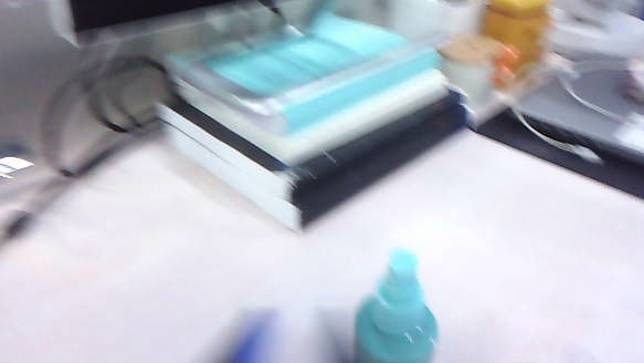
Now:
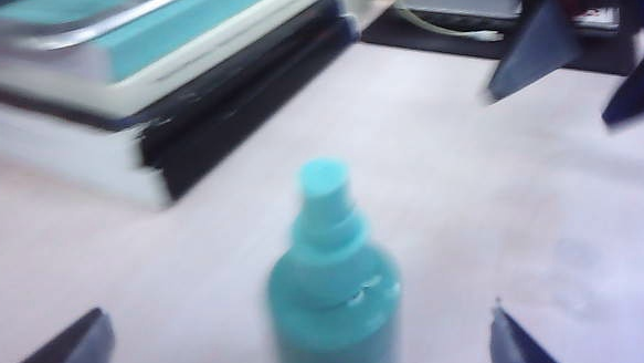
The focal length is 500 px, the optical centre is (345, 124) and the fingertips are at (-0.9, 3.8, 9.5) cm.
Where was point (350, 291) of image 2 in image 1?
[402, 333]
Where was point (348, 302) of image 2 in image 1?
[400, 338]
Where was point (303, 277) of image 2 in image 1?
[377, 314]
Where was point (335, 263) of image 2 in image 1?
[396, 314]
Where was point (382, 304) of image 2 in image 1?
[420, 347]
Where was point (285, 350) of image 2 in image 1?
[361, 351]
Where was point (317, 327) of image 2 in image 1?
[379, 346]
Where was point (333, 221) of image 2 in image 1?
[400, 289]
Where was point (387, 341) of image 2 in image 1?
out of view
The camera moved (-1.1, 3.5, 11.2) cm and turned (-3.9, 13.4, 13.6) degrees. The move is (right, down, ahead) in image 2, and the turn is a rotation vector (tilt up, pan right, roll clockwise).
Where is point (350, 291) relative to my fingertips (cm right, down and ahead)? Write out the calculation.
Same point in image 1: (402, 333)
Lens distortion: small
With the camera's turn undone = (402, 333) rotated by (3.9, -13.4, -13.6) degrees = (328, 288)
Parallax in x = 328 - 350 = -22 px
Pixels from centre = 328 - 345 = -17 px
Depth = (focal length × move right - pixels from centre × move ahead) / parallax = (500 × (-1.1) - (-17) × 11.2) / (-22) = (-550 - (-190.4)) / (-22) = -359.6 / (-22) = 16.3 cm
Right of the camera = (x - centre x) × depth / focal length = (350 - 345) × 16.3 / 500 = 0.2 cm
Down from the camera = (y - centre y) × depth / focal length = (291 - 124) × 16.3 / 500 = 5.4 cm
From the fingertips = (right, down, depth) - fingertips = (0.2, 5.4, 16.3) - (-0.9, 3.8, 9.5) = (1.1, 1.6, 6.8) cm
Between the fingers? no
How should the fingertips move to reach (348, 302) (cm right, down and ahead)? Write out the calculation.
Same point in image 1: (400, 338)
Lens distortion: small
With the camera's turn undone = (400, 338) rotated by (3.9, -13.4, -13.6) degrees = (327, 293)
Parallax in x = 327 - 348 = -21 px
Pixels from centre = 327 - 345 = -18 px
Depth = (focal length × move right - pixels from centre × move ahead) / parallax = (500 × (-1.1) - (-18) × 11.2) / (-21) = (-550 - (-201.6)) / (-21) = -348.4 / (-21) = 16.6 cm
Right of the camera = (x - centre x) × depth / focal length = (348 - 345) × 16.6 / 500 = 0.1 cm
Down from the camera = (y - centre y) × depth / focal length = (302 - 124) × 16.6 / 500 = 5.9 cm
From the fingertips = (right, down, depth) - fingertips = (0.1, 5.9, 16.6) - (-0.9, 3.8, 9.5) = (1.0, 2.1, 7.1) cm
Between the fingers? no
